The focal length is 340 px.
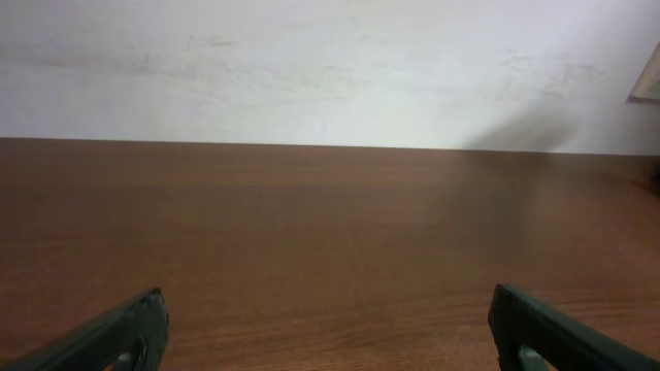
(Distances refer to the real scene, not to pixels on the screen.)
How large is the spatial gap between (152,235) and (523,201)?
0.55 metres

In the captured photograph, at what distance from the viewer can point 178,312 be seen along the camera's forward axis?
11.50 inches

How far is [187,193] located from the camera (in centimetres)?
45.3

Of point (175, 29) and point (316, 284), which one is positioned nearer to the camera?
point (316, 284)

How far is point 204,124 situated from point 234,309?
38.3 centimetres

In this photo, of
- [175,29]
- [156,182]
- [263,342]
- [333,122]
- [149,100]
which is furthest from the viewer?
[333,122]

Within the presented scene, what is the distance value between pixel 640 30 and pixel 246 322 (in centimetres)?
89.2

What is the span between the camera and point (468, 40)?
1.980 feet

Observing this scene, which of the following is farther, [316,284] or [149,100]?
[149,100]

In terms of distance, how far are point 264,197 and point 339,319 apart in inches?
8.63

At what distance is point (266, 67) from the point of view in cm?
56.0

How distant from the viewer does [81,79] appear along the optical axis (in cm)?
51.4

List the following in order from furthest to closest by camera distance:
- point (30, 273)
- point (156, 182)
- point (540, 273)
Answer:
point (156, 182) > point (540, 273) > point (30, 273)

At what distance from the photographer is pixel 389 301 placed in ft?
1.09

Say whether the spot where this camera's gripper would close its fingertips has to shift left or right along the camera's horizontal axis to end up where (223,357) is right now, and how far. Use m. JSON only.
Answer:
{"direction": "left", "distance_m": 0.084}

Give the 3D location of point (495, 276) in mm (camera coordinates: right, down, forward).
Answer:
(188, 104, 380)

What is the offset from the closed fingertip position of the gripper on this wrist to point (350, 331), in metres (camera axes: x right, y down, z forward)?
(0.018, 0.095, 0.200)

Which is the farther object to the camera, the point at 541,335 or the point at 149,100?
the point at 149,100

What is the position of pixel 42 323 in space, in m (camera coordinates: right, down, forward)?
(-0.233, 0.111, 0.268)

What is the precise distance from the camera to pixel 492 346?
0.30m

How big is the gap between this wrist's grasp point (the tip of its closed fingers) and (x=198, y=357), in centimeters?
21.8

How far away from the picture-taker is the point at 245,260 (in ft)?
1.17

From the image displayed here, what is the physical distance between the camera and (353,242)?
15.92 inches

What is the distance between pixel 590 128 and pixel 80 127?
103.4cm

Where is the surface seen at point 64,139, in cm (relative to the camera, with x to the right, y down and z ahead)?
(-44.0, -7.7, 54.8)

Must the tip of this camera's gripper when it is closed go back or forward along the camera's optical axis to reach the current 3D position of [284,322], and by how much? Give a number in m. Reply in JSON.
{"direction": "forward", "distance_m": 0.201}

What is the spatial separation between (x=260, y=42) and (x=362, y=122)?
0.756ft
